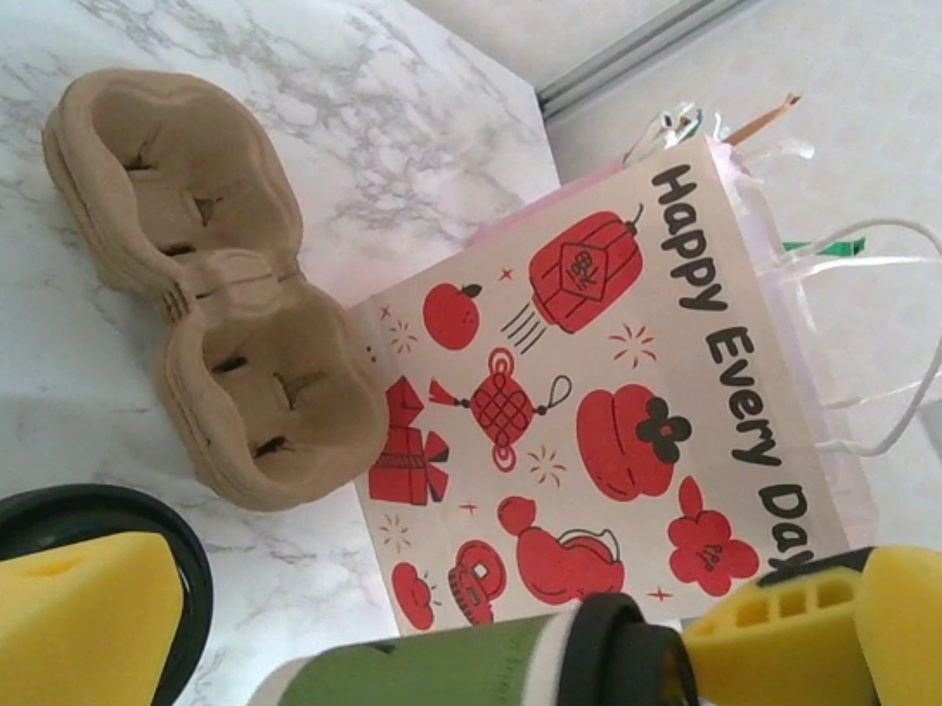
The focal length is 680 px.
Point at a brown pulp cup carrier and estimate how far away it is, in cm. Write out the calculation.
Location: (205, 315)
Edge pixels: (117, 70), (324, 494)
Size in pixels = √((324 - 117)² + (494 - 70)²) = 472 px
Physical size ≈ 21.2 cm
Depth = focal length · physical size / size in pixels = 680 · 21.2 / 472 = 30.5 cm
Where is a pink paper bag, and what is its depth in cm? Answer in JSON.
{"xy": [636, 402], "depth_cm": 31.9}
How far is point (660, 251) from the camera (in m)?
0.306
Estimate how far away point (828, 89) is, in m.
0.722
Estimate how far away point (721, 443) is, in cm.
30.1
